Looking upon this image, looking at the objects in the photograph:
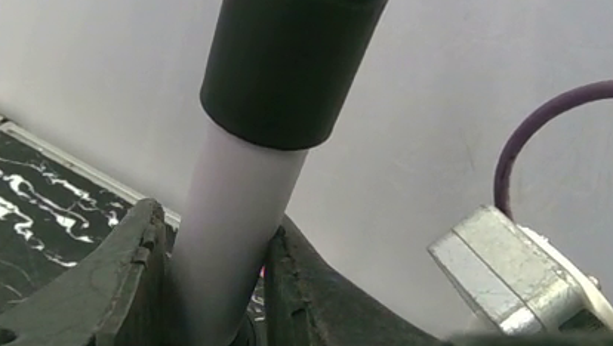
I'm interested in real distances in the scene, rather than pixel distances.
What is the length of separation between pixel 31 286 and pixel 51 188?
137mm

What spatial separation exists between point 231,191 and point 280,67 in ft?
0.086

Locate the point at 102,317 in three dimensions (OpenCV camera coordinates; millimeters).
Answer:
(-27, 19, 82)

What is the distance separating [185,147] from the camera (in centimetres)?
68.6

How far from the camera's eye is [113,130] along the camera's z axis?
707 millimetres

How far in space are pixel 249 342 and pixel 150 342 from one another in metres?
0.040

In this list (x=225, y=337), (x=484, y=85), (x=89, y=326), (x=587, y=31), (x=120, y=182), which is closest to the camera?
(x=89, y=326)

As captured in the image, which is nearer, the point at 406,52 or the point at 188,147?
the point at 406,52

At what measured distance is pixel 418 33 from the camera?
560mm

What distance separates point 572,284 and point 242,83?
11.1 centimetres

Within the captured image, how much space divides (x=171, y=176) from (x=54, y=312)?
0.637 m

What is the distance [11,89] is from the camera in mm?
728

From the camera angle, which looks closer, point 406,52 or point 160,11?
point 406,52

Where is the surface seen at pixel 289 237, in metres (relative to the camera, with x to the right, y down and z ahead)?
(-0.004, 0.012, 0.122)

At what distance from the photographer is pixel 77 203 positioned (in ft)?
2.101

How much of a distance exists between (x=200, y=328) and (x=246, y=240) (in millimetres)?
24

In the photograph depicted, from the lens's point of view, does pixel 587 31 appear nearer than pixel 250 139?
No

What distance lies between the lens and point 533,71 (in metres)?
0.546

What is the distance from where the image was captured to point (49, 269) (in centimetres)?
55.8

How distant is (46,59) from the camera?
0.693m

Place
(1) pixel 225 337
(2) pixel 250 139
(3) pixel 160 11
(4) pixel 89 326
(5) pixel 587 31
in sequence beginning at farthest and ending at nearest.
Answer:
(3) pixel 160 11
(5) pixel 587 31
(1) pixel 225 337
(2) pixel 250 139
(4) pixel 89 326

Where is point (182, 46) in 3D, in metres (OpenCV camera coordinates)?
(-0.125, -0.128, 0.633)

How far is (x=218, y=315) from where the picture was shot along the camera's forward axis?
0.423 feet
